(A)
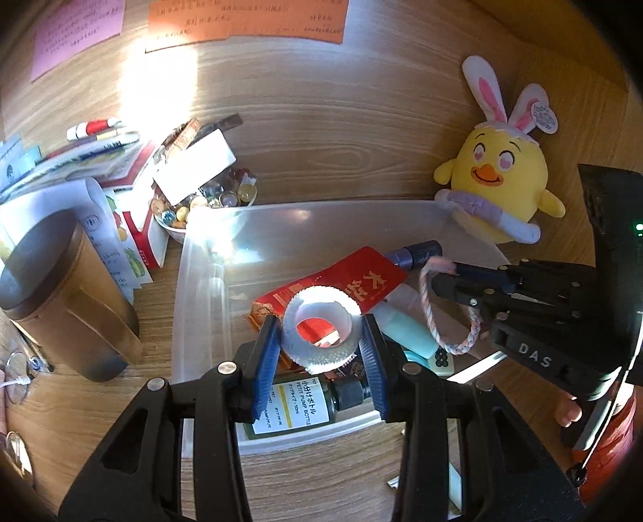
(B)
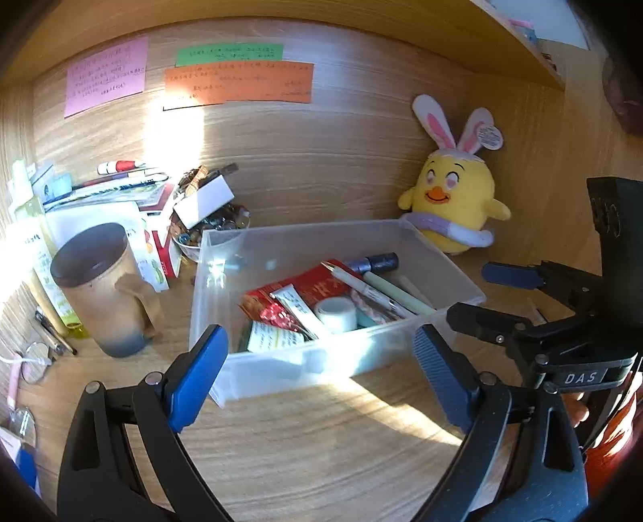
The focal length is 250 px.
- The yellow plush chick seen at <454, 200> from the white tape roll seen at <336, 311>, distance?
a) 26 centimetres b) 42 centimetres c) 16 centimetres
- a
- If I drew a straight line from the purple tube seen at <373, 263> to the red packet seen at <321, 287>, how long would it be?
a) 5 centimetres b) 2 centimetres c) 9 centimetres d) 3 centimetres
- c
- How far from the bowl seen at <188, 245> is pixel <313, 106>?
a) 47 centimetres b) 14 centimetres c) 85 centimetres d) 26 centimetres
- d
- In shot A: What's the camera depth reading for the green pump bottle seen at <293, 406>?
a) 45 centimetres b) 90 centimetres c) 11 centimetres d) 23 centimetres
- c
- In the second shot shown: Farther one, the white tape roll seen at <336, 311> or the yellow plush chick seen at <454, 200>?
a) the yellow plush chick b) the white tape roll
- a
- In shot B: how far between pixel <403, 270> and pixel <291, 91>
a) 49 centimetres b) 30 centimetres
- b
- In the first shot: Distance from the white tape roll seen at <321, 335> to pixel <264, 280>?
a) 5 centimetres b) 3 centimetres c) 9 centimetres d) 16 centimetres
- c
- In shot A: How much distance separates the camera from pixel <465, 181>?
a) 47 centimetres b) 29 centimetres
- b
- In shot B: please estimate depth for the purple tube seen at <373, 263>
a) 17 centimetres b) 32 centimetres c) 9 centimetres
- b
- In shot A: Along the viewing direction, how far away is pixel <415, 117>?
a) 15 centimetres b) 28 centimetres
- b
